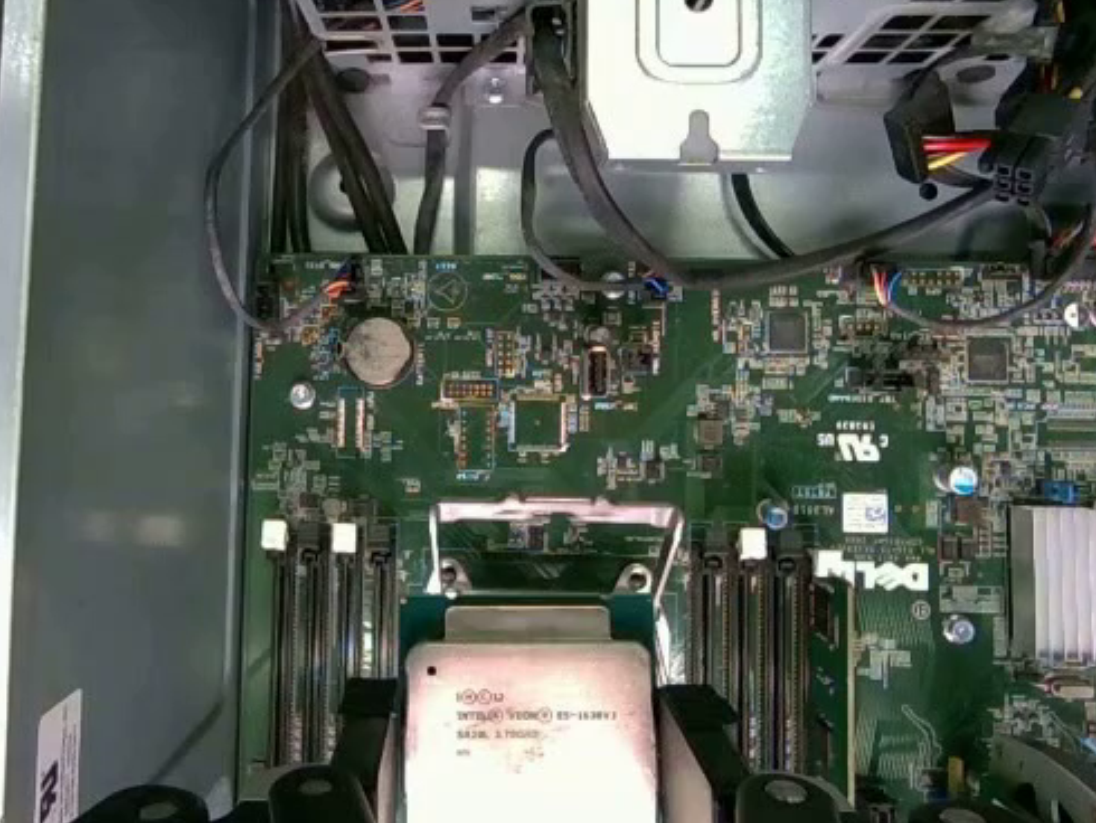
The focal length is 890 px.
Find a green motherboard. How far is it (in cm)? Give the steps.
Location: (842, 452)
Edges: (247, 523), (1009, 549)
Apparent size = sqrt((1009 - 247)^2 + (549 - 523)^2) = 762 px
True size: about 22.5 cm
Distance from the camera = focal length * true size / apparent size = 890 * 22.5 / 762 = 26.3 cm
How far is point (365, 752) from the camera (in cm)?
13.0
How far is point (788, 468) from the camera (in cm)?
26.2
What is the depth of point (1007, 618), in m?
0.26
